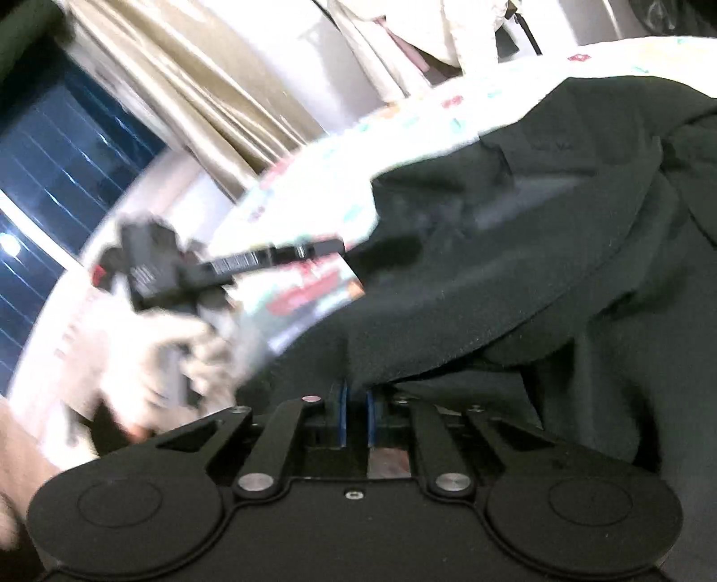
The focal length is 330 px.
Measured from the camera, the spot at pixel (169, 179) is 112.1 cm away.
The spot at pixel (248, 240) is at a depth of 67.3 cm.
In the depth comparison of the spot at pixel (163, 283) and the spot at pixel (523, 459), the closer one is the spot at pixel (523, 459).
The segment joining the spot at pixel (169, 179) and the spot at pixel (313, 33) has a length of 85.6 cm.
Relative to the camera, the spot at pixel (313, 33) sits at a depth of 101.9 cm.
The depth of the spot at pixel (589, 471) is 5.2 cm.
